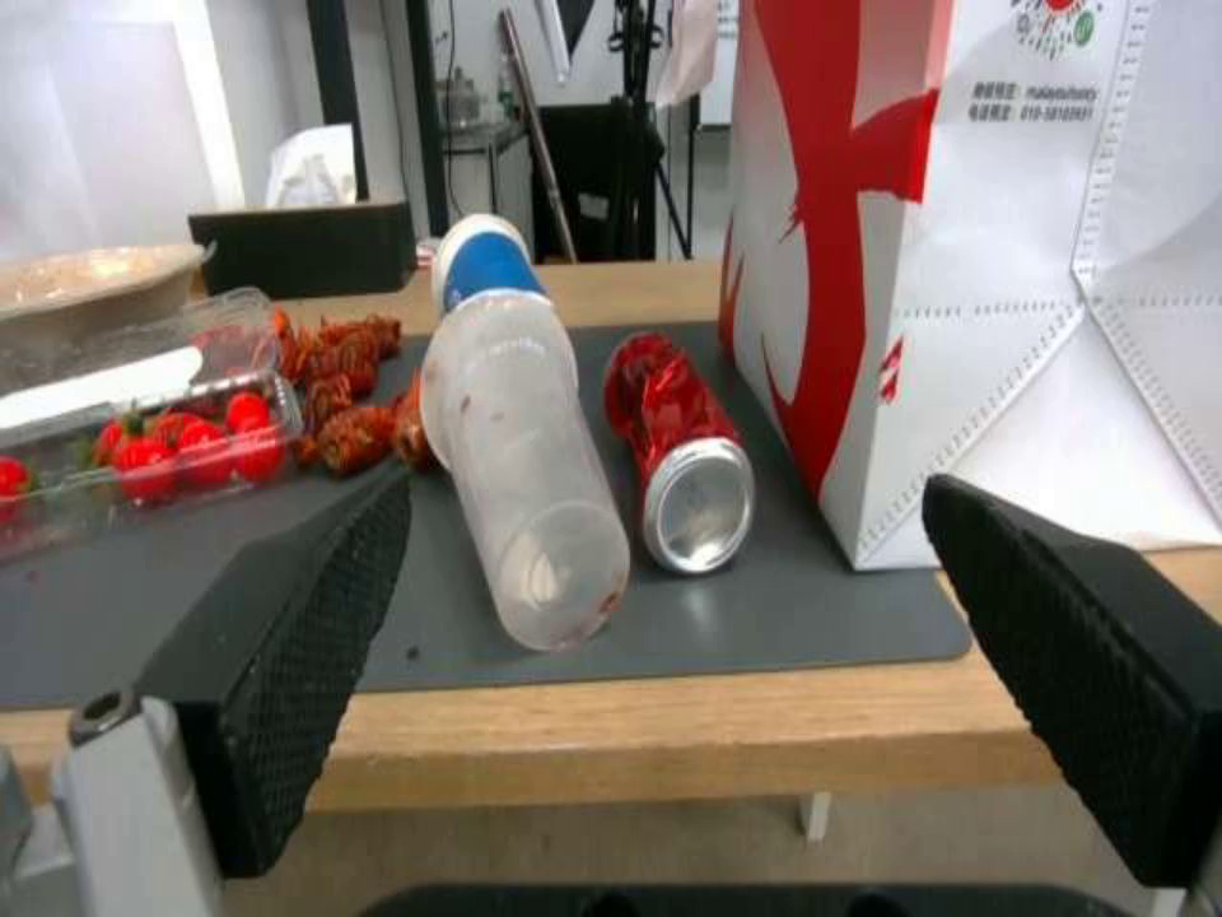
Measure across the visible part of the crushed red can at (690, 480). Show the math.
Physical size ≈ 13.7 cm
Edge pixels: (646, 334), (716, 567)
Apparent size = √((716 - 646)² + (567 - 334)²) = 243 px
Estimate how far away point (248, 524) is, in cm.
35.1
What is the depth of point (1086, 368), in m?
0.27
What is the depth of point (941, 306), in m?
0.25
